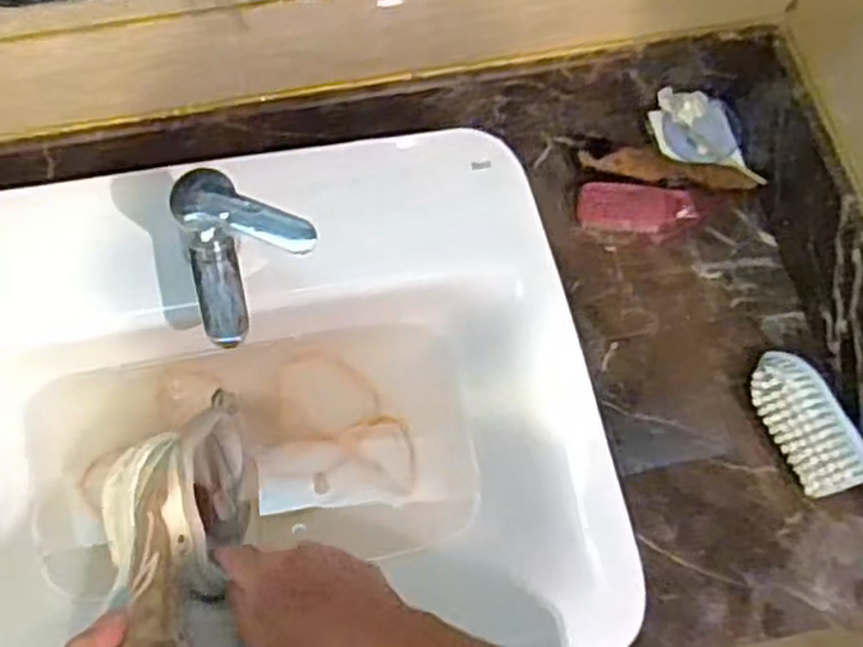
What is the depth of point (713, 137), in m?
0.819
